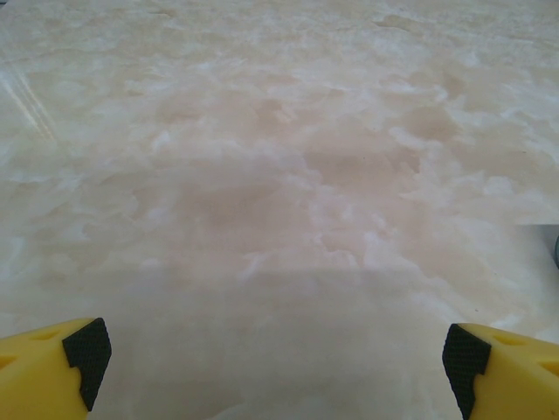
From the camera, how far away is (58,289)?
0.156m

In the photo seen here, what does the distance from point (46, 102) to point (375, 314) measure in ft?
0.823

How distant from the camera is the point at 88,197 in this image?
18.8cm

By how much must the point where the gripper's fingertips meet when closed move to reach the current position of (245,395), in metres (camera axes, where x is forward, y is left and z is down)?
(0.040, 0.012, 0.037)

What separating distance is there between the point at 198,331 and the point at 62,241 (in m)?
0.086

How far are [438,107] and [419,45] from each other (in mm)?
85

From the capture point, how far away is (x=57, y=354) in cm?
7.4

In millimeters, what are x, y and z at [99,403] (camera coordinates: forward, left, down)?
(130, 67, 73)

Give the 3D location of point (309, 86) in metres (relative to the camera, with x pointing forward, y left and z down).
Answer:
(0.255, -0.027, -0.094)

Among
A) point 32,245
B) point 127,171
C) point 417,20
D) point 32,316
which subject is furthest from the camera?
point 417,20

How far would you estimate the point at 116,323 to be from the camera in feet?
0.486

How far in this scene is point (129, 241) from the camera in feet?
0.565

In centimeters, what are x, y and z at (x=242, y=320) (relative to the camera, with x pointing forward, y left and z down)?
(15.1, 1.4, 4.7)

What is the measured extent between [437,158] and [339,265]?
102 mm

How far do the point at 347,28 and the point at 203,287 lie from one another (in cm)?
27.0

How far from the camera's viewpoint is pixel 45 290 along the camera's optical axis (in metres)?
0.156

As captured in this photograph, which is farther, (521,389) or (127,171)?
(127,171)

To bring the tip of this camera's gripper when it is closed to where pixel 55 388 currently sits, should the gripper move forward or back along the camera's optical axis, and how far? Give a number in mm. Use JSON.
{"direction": "back", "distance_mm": 21}

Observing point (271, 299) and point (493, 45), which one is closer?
point (271, 299)

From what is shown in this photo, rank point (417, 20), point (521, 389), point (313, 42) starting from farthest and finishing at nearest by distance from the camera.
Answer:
point (417, 20)
point (313, 42)
point (521, 389)

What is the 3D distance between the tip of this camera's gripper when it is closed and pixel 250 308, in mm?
62

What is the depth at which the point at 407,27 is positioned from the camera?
0.313m

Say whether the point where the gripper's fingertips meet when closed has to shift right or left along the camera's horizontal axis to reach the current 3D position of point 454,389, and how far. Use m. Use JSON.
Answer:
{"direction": "right", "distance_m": 0.047}

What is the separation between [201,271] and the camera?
164 millimetres

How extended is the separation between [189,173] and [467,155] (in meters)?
0.174

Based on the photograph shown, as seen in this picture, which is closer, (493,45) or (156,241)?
(156,241)

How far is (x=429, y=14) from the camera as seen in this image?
1.083 ft
